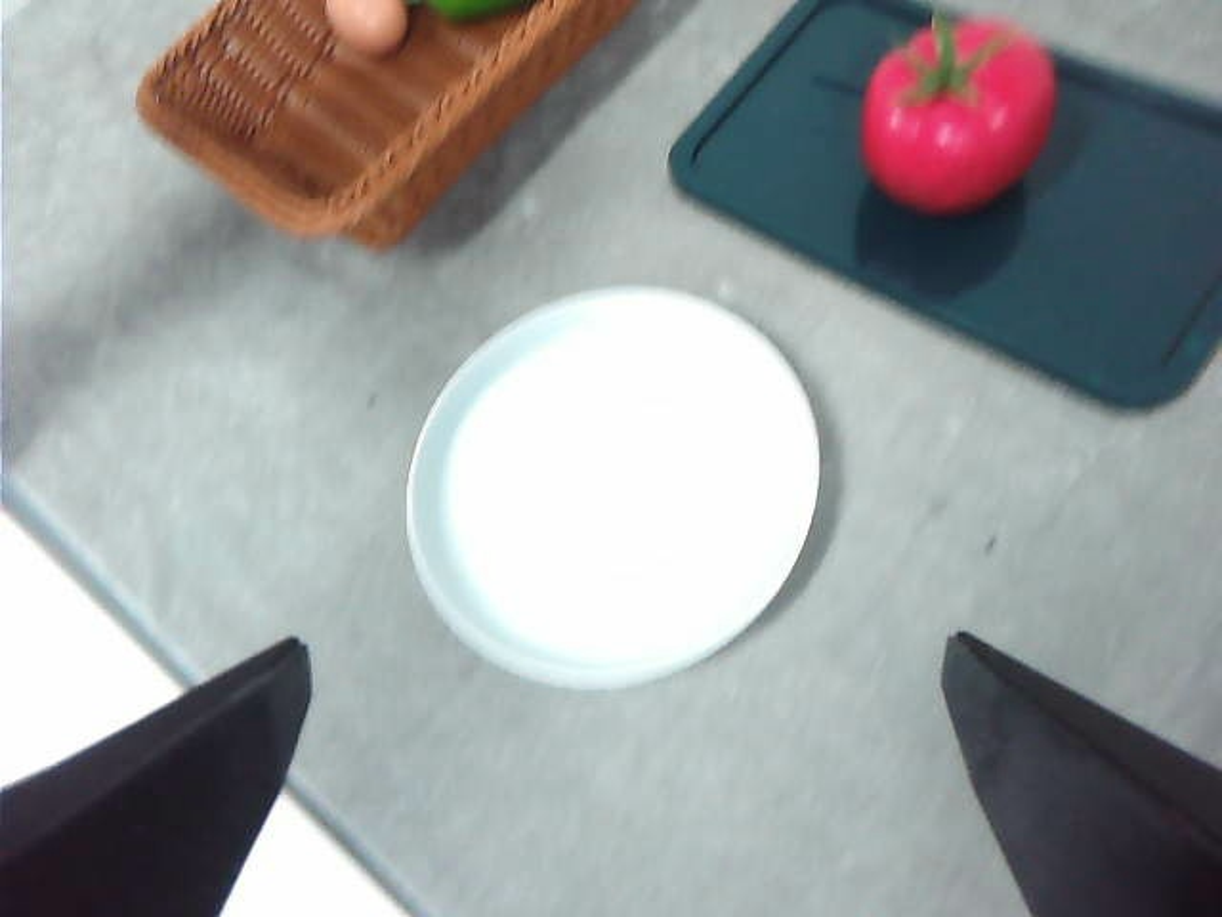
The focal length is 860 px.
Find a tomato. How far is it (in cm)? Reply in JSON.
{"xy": [957, 111], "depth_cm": 35.6}
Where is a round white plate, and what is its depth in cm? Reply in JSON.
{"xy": [615, 482], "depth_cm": 39.3}
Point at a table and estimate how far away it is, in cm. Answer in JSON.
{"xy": [230, 402], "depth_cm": 46.5}
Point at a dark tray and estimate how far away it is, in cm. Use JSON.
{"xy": [1070, 287], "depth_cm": 38.0}
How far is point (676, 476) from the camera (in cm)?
38.7
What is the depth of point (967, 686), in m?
0.114
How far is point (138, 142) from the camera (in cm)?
56.5
